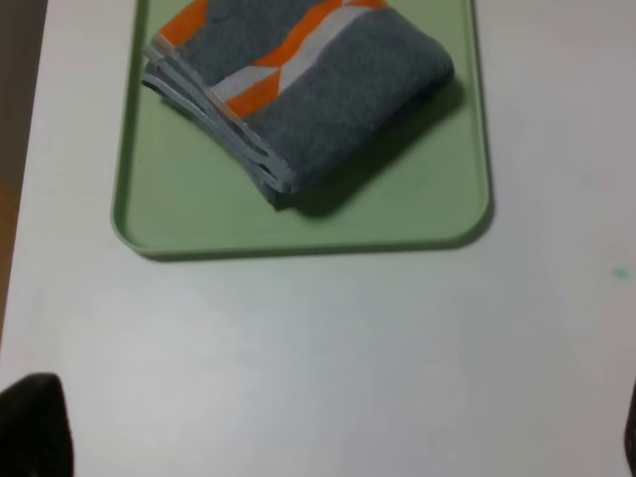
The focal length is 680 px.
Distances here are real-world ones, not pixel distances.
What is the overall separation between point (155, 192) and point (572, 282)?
295 millimetres

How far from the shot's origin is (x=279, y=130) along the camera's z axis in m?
0.45

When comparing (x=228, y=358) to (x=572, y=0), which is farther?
(x=572, y=0)

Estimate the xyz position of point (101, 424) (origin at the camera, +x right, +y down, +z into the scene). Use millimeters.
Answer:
(-139, 120, 439)

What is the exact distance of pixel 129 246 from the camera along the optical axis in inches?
18.55

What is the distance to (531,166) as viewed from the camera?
476 millimetres

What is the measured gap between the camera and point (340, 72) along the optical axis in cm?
46.1

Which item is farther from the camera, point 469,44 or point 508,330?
point 469,44

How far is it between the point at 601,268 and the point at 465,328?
9.7 centimetres

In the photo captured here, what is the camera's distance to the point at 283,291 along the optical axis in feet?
1.51

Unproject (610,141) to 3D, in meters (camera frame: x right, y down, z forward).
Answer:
(0.202, -0.067, 0.477)

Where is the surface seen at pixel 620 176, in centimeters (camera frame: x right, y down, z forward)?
(20.5, -4.2, 46.7)

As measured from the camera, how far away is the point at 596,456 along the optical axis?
40.2cm

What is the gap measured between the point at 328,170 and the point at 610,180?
0.628 ft

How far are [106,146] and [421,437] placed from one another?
310 mm

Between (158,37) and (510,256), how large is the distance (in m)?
0.29

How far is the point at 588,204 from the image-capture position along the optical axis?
18.16 inches

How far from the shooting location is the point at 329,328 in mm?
447

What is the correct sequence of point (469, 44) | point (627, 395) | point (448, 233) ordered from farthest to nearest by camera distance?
point (469, 44)
point (448, 233)
point (627, 395)

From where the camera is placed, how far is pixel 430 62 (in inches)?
18.14

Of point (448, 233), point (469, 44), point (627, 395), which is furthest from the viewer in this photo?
point (469, 44)

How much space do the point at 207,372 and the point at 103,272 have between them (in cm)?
10.7

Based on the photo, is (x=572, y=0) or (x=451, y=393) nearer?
(x=451, y=393)
